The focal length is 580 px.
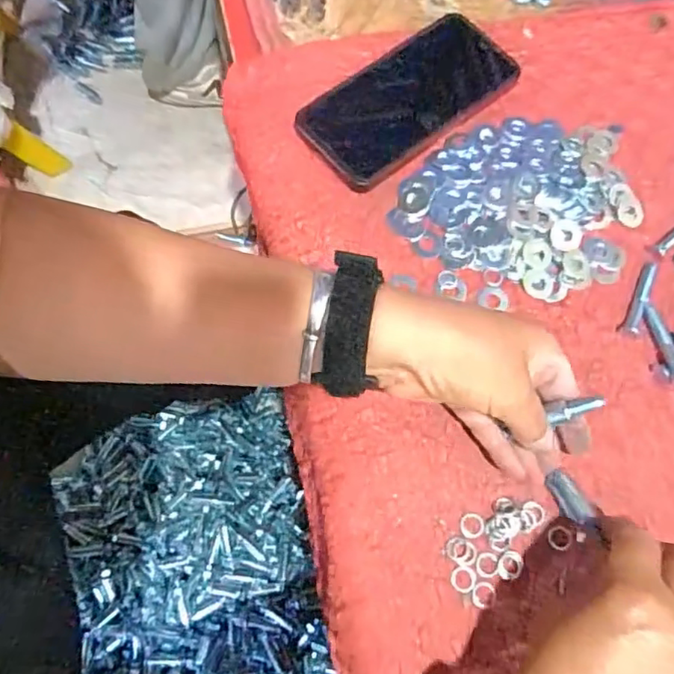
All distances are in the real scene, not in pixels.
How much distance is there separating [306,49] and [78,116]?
0.70 m

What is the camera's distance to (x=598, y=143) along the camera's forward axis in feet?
1.42

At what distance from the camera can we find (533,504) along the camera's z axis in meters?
0.35

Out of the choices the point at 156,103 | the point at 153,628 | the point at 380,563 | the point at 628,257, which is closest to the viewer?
the point at 380,563

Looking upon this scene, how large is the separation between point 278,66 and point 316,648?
0.62 m

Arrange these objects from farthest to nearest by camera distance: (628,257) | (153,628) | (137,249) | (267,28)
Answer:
(153,628), (267,28), (628,257), (137,249)

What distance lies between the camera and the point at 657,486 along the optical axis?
1.200 feet

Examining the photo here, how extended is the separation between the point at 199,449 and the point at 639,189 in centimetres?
60.4

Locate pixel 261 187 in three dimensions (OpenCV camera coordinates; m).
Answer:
(-0.056, -0.110, 0.428)

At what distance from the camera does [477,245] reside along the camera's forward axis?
0.40 m

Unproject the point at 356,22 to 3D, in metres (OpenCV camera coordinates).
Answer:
(0.016, -0.253, 0.469)

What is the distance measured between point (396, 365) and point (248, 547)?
1.549ft

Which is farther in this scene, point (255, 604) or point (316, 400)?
point (255, 604)

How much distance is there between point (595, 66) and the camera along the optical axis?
46.9 cm

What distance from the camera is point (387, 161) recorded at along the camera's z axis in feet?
1.39

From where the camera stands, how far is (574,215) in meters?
0.41

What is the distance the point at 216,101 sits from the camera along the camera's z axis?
0.96 m

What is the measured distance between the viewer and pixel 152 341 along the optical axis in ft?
0.96

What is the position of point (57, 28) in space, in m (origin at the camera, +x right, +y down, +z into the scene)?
(-0.500, -0.552, 1.045)

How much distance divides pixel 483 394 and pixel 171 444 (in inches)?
23.53

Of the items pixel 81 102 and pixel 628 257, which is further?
pixel 81 102

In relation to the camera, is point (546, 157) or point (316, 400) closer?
point (316, 400)

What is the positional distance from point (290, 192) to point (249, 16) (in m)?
0.16
